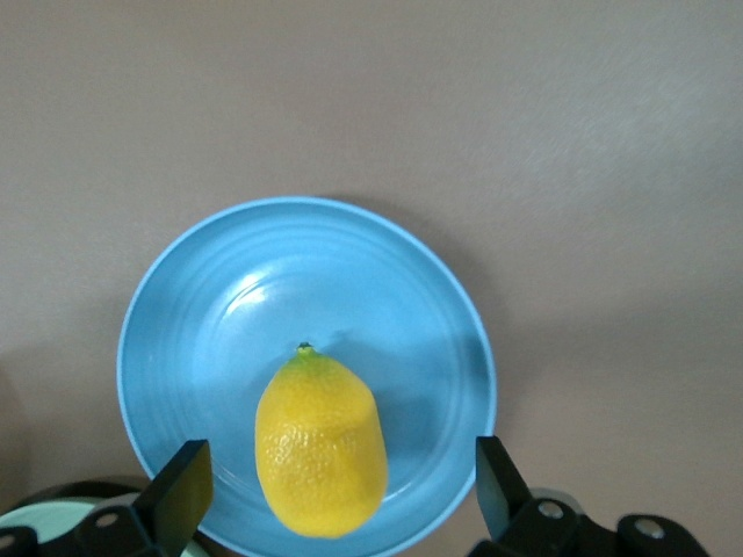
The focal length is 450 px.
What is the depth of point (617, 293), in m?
0.23
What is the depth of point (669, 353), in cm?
22.7
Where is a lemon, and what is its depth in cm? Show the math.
Location: (320, 457)
Edges: (255, 440), (382, 440)
Size in the image = 382 - 255 = 127 px
True size: about 5.9 cm
Distance from the camera = focal length * true size / size in the image = 450 * 5.9 / 127 = 20.9 cm
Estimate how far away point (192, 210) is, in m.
0.25
